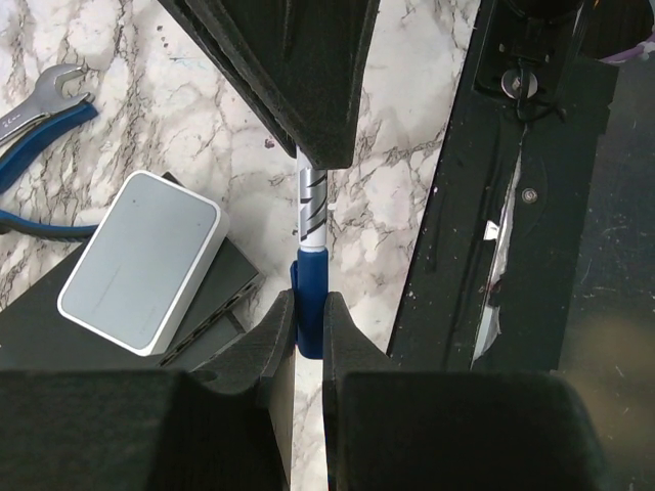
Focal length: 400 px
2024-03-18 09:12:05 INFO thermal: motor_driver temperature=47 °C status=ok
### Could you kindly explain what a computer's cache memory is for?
It keeps frequently used data close to the processor so it can be accessed more quickly.

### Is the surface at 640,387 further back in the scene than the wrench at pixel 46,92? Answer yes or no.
No.

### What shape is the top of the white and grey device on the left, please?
A rectangle with rounded corners

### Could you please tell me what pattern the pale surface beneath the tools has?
Marble-like veining

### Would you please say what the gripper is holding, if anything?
A slim blue and silver stick-like object

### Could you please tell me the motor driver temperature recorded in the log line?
47 °C

